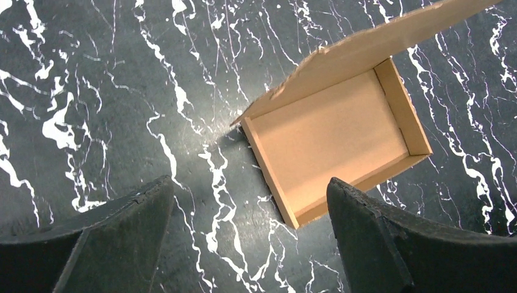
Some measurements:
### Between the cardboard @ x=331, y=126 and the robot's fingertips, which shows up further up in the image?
In the image, the cardboard @ x=331, y=126 appears further up.

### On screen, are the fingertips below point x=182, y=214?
No.

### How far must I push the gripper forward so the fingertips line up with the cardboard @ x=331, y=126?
Looks like 5.9 inches.

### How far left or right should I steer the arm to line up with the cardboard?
3.9 inches to the right, roughly.

